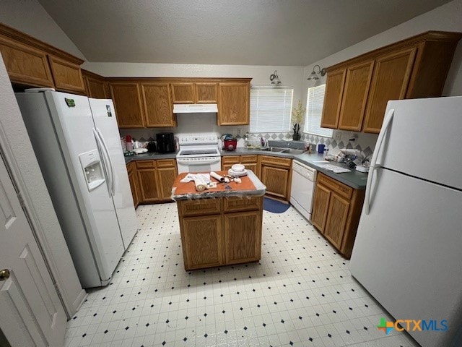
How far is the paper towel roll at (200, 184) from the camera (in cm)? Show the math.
Endpoints: (199, 177), (199, 192)
True size: about 12.8 cm
Size in pixels = 192 - 177 = 15 px
Focal length: about 180 px
Distance from the camera = focal length * true size / size in pixels = 180 * 12.8 / 15 = 153.6 cm
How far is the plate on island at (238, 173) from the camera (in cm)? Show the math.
Endpoints: (227, 173), (247, 173)
True size: about 21.0 cm
Size in pixels = 247 - 227 = 20 px
Distance from the camera = focal length * true size / size in pixels = 180 * 21.0 / 20 = 189.0 cm
